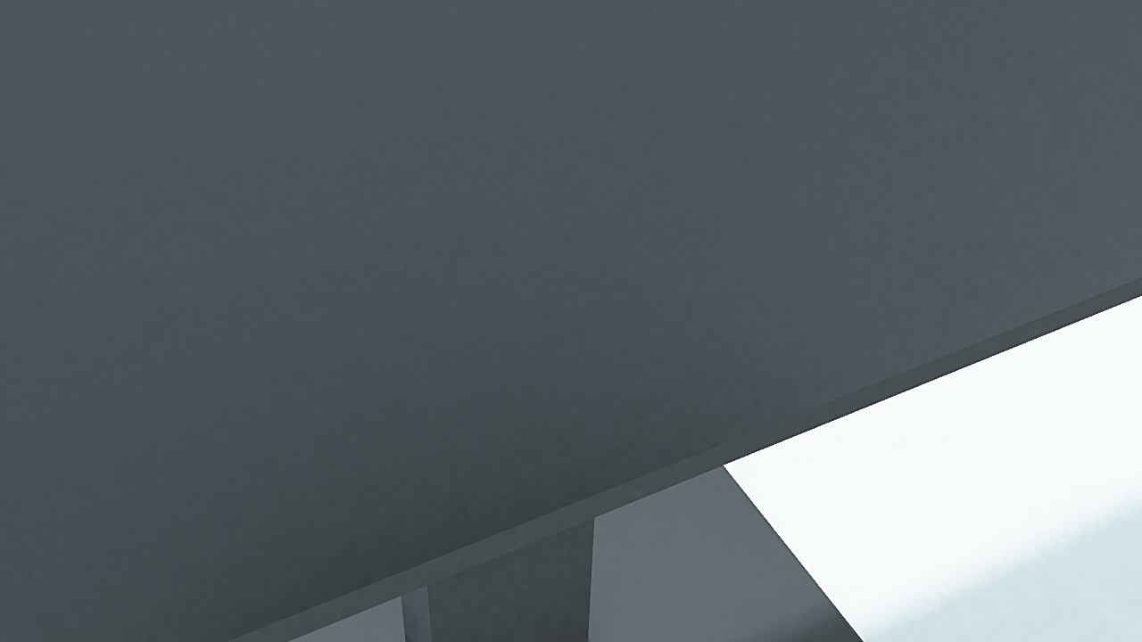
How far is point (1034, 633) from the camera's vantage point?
48.2 centimetres

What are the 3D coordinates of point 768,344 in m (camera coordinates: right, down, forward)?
(0.055, 0.007, 0.391)

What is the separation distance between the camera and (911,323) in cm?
41.9

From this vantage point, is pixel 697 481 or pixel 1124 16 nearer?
pixel 1124 16

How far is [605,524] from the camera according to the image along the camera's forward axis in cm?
50.0

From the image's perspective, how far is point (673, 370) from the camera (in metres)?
0.38

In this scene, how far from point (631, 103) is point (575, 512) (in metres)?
0.14

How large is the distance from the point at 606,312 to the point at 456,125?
0.08 meters

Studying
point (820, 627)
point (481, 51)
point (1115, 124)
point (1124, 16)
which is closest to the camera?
point (481, 51)

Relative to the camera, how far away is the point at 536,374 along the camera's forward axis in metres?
0.35

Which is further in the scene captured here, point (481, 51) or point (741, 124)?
point (741, 124)

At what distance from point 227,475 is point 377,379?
41 mm

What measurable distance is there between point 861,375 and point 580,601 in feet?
0.38

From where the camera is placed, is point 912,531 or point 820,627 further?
point 912,531

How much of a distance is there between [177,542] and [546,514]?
0.352 ft

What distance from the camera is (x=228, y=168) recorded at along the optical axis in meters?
0.27

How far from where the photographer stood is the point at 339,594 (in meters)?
0.37

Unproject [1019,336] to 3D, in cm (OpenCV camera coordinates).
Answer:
(14.7, 0.5, 45.7)

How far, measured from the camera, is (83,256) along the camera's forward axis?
26.4 cm

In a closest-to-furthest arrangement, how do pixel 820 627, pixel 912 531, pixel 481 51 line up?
pixel 481 51 → pixel 820 627 → pixel 912 531

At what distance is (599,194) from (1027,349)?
1.068ft

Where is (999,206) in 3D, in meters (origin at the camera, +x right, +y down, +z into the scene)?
(0.124, -0.033, 0.403)

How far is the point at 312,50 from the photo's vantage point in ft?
0.85
